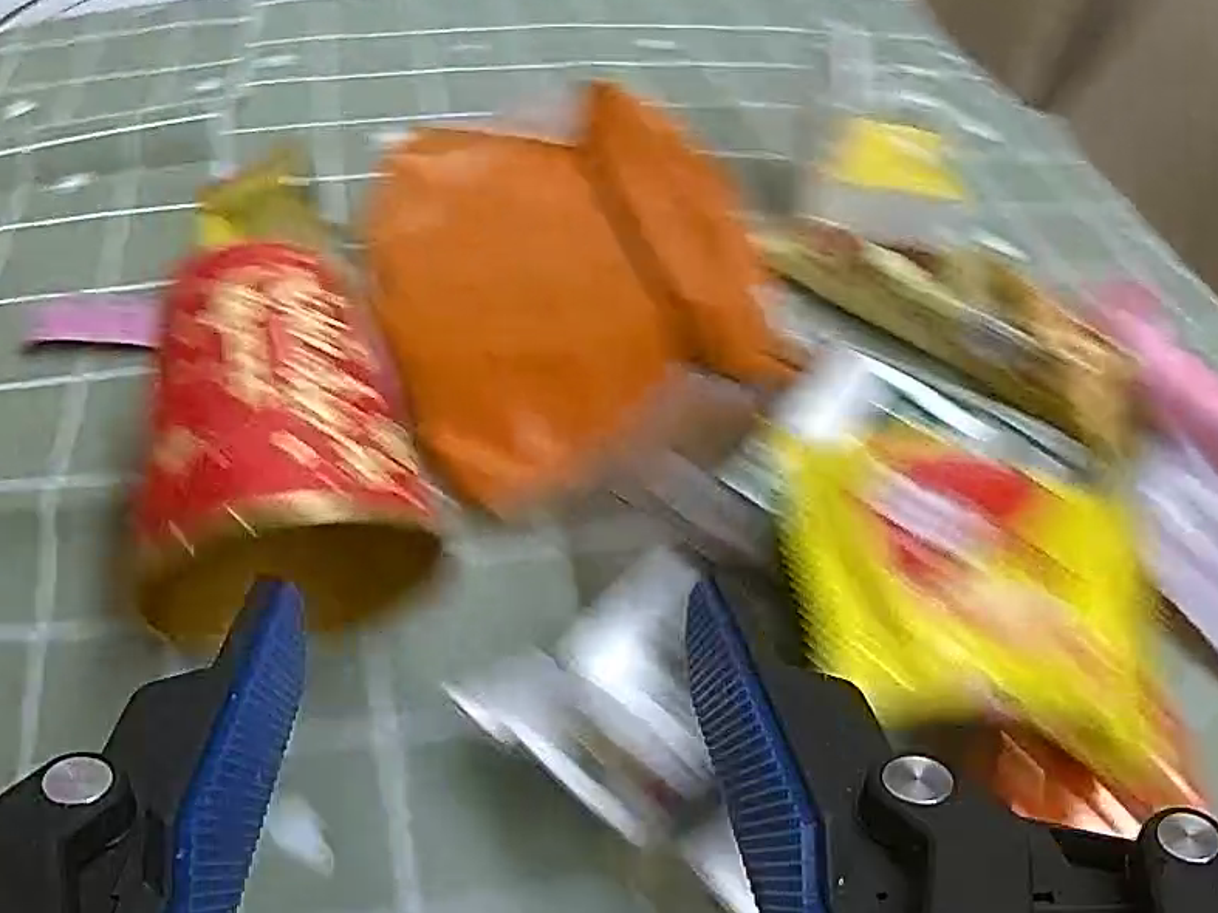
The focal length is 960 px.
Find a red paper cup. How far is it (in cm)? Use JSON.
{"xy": [280, 454], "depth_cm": 18.8}
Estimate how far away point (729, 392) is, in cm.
24.6
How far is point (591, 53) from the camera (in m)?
0.478
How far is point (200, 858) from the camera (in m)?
0.073
